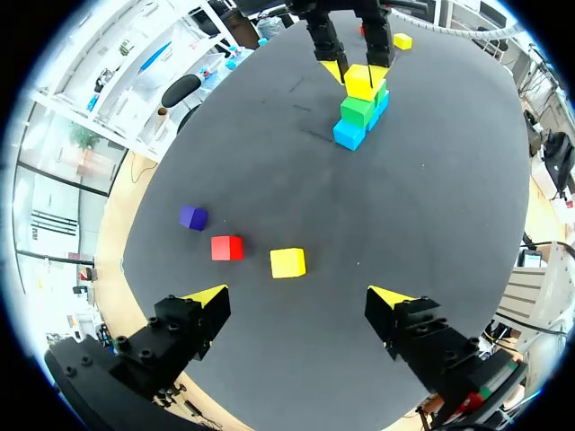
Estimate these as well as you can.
The purple cube at (191, 216) is how far from the camera, in cm? Roughly 24.2 centimeters
Looking at this photo, what's the depth of the red cube at (225, 248), in cm? Roughly 21.6 centimeters
In this picture, how far from the camera is the loose yellow cube at (287, 263), in cm? Roughly 19.2 centimeters
What is the depth value of the spot at (326, 205), in cm? Roughly 22.3 centimeters
how far is it the red cube at (225, 248) to the purple cube at (191, 216)
Use cm. Roughly 7.9 centimeters
In this picture, how far from the camera is the spot at (336, 207), in cm? Roughly 21.9 centimeters
Which is more close to camera, the spot at (179, 118) or the spot at (370, 164)? The spot at (370, 164)
Between the spot at (307, 227) and the spot at (330, 60), which is further from where the shot was taken? The spot at (307, 227)
